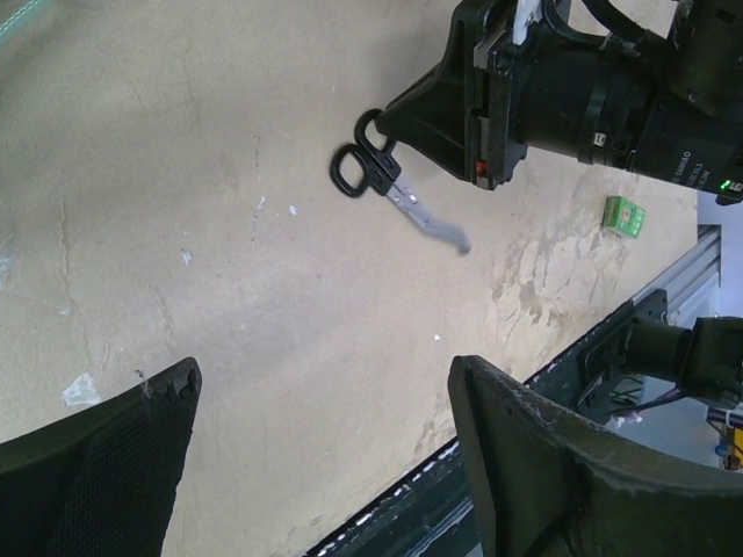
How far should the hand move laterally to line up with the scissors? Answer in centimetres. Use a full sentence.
To be in line with the scissors, the fingertips should slide 2.3 cm right.
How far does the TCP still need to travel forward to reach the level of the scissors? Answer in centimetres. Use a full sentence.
The along-axis distance from the fingertips to the scissors works out to 20.4 cm.
